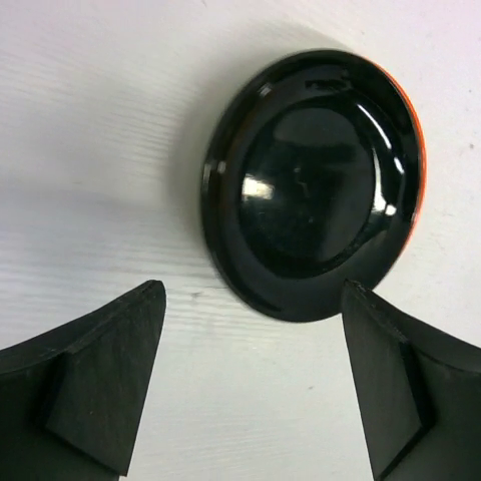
- what sideways move puts the gripper in line with the black plate located at (315, 174)?
- right 33 mm
- From the tips of the fingers, how far forward along the approach axis is the black plate located at (315, 174)?
- 92 mm
